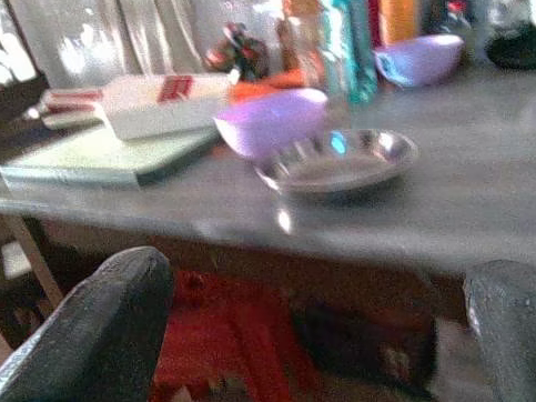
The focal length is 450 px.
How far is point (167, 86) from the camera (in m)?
0.72
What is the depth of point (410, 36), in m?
0.81
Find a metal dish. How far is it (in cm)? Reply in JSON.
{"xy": [333, 163], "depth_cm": 47.5}
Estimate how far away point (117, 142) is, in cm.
71.3
